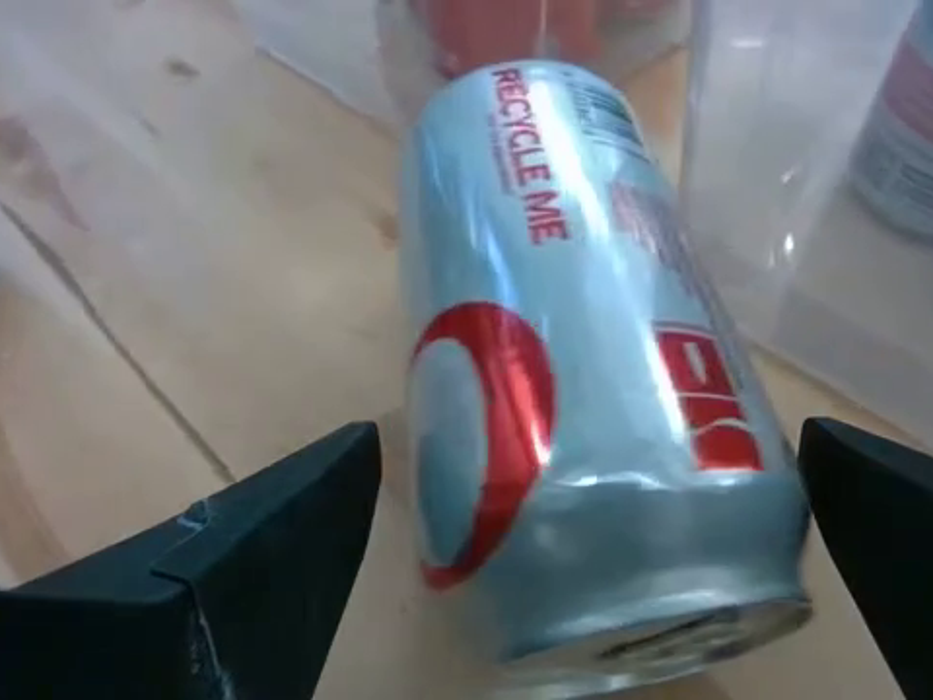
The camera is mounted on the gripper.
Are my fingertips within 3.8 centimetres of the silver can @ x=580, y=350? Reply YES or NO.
YES
